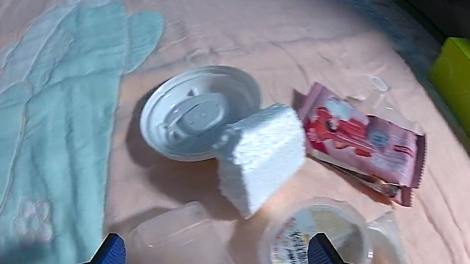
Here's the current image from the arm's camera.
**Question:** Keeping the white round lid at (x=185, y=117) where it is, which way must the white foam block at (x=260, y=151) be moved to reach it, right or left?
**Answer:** left

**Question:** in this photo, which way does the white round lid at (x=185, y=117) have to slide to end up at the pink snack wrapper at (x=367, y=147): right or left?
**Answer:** right

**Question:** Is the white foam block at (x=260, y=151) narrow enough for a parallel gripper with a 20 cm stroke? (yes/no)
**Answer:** Yes

